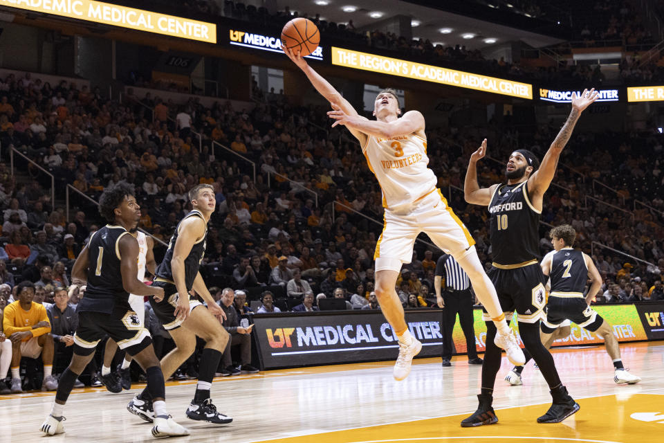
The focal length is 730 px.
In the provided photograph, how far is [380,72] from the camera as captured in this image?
68.8 ft

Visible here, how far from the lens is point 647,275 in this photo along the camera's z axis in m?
21.2

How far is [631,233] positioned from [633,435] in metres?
21.5

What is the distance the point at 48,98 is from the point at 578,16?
24.6 meters

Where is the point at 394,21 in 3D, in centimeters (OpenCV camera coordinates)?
(233, -746, 2731)

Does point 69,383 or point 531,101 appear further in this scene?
point 531,101

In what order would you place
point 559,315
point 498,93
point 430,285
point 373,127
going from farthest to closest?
point 498,93, point 430,285, point 559,315, point 373,127

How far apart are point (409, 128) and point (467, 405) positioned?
270 cm

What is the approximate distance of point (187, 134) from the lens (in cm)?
1934

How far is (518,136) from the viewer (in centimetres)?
2947

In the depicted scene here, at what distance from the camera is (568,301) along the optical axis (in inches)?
327

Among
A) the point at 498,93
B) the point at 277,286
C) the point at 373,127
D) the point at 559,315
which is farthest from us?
the point at 498,93

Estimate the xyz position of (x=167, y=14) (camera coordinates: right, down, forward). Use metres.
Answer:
(-3.77, -4.71, 16.73)

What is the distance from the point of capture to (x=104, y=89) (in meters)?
21.5

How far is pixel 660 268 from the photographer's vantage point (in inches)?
847

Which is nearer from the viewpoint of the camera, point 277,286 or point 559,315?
point 559,315

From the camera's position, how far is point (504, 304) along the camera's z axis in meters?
5.83

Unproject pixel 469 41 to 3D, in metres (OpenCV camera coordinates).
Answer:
(5.63, -7.39, 30.05)

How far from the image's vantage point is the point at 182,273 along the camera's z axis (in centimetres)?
580

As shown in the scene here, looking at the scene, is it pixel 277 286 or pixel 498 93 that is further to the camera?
pixel 498 93

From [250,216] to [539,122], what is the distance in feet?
59.6

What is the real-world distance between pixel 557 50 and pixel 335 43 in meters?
11.7

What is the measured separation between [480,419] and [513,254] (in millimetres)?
1271
